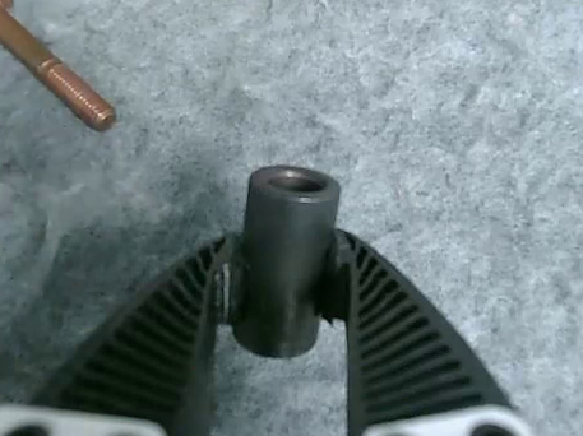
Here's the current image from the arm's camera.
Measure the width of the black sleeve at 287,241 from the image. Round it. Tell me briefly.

The black sleeve at 287,241 is roughly 2 cm across.

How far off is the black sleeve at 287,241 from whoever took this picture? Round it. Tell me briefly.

The black sleeve at 287,241 is at a depth of 11 cm.

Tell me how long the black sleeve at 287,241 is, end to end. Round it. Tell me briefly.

Lengthwise, the black sleeve at 287,241 comes in at around 4 cm.

